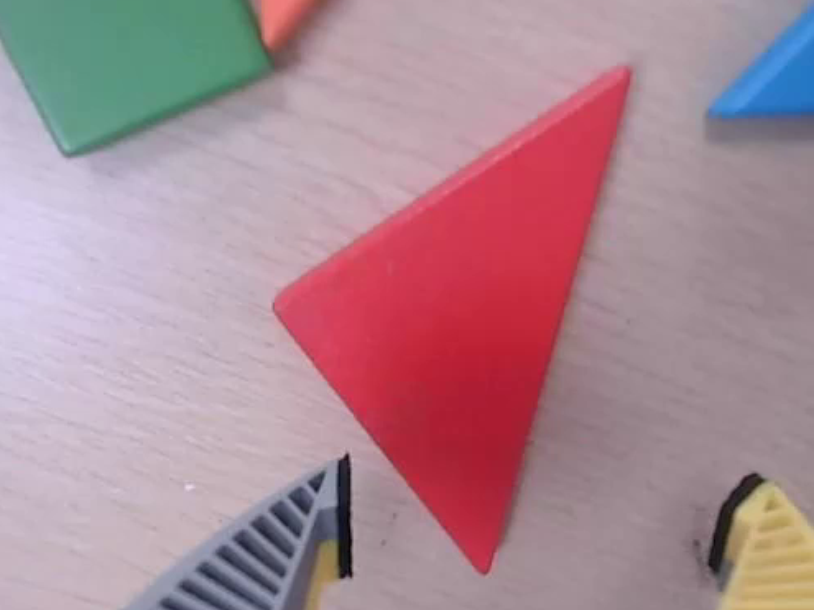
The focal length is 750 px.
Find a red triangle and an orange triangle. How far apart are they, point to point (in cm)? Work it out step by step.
Red triangle: pixel (430, 323), depth ≈ 13.2 cm
Orange triangle: pixel (277, 28), depth ≈ 11.2 cm
Difference across the image ≈ 4.9 cm
Depth difference = 13.2 - 11.2 = 2.0 cm
Distance = sqrt(difference across the image^2 + depth difference^2) = sqrt(4.9^2 + 2.0^2) = 5.3 cm
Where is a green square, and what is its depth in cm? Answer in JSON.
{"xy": [112, 60], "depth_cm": 11.1}
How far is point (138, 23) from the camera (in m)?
0.109
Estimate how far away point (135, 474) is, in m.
0.145
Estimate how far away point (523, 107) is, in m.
0.122
